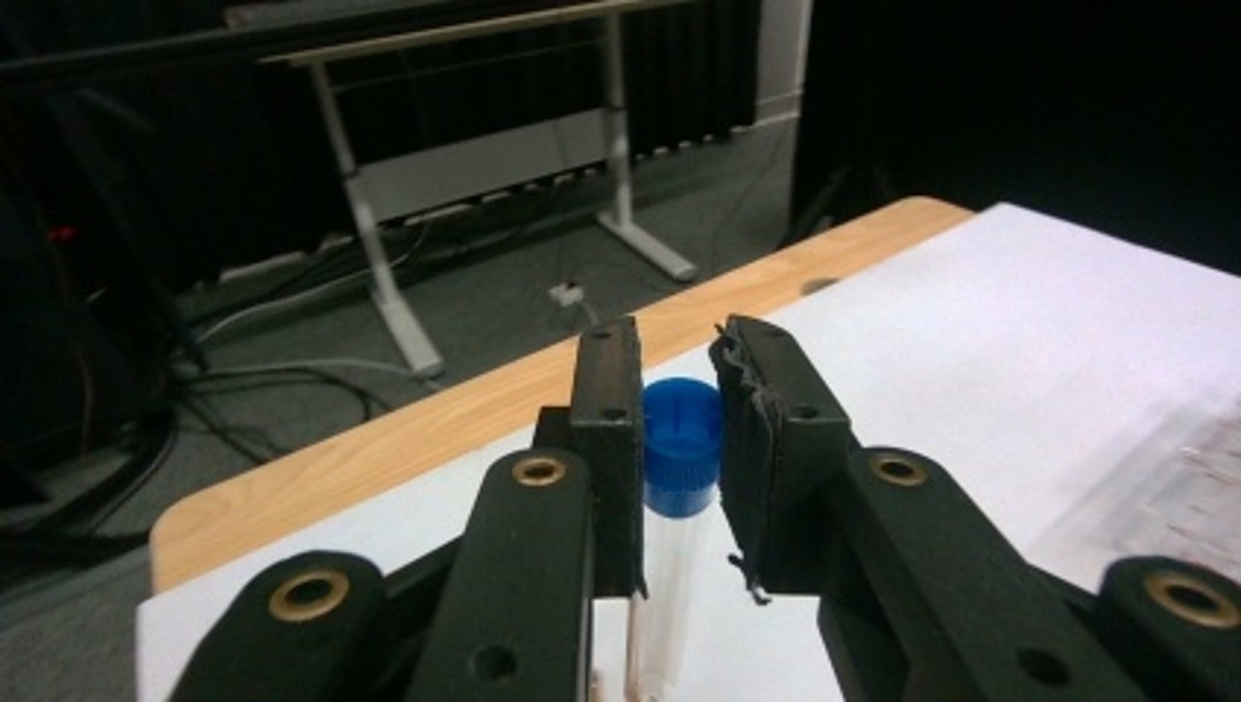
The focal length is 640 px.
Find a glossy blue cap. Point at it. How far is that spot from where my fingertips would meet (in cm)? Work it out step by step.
Where the fingertips would meet: pixel (674, 393), depth ≈ 11.4 cm
Glossy blue cap: pixel (683, 408), depth ≈ 9.3 cm
Ahead = object depth - fingertip depth = 9.3 - 11.4 = -2.1 cm
Right of the fingertips ≈ 0.0 cm
Down from the fingertips ≈ 0.1 cm
Distance = √(ahead² + right² + down²) = √((-2.1)² + 0.0² + 0.1²) = 2.1 cm
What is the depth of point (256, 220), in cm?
189.3
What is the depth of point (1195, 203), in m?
0.880
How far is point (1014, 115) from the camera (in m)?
1.088
